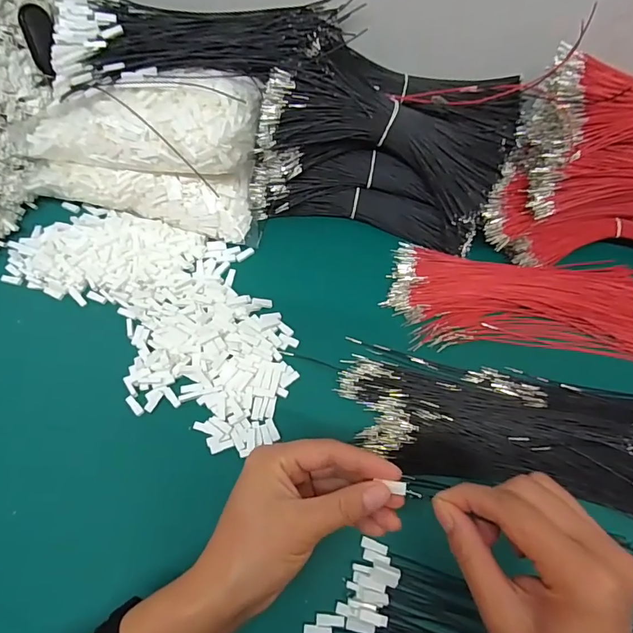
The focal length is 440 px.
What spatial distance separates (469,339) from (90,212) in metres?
0.41

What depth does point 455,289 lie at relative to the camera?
42.2cm

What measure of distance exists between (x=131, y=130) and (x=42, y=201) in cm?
16.4

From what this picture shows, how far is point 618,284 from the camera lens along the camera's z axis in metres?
0.43

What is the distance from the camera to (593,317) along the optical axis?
1.362 ft

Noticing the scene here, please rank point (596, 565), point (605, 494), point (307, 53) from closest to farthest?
1. point (596, 565)
2. point (605, 494)
3. point (307, 53)

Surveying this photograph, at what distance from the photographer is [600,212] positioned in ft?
1.41

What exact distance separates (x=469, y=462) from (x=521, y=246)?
215mm

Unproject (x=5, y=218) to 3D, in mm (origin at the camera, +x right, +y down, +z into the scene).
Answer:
(-325, -102, 447)

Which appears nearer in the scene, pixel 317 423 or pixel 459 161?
pixel 317 423

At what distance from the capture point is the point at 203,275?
0.43m

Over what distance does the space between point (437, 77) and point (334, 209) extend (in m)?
0.16

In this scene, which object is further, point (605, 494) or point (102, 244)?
point (102, 244)

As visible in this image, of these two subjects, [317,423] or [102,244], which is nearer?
[317,423]

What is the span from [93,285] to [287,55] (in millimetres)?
282

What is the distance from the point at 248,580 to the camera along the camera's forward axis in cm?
23.4

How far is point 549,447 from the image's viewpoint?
1.146 feet

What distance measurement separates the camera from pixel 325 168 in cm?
44.2

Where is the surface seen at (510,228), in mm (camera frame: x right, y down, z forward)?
(182, -82, 429)

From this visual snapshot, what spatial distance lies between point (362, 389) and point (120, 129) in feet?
1.05

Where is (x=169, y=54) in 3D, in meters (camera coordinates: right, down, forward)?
(-0.137, -0.241, 0.408)

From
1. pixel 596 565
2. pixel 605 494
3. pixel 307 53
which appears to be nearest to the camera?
pixel 596 565

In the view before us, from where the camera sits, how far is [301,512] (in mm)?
250
